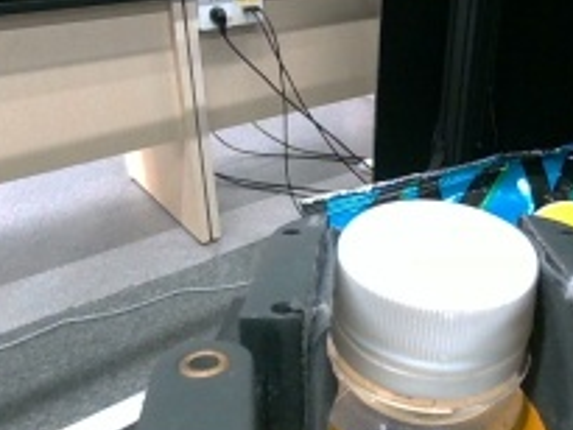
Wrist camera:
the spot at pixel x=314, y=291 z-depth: 0.3 feet
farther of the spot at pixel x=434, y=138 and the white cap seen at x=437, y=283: The spot at pixel x=434, y=138
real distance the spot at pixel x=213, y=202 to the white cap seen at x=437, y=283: 5.3 feet
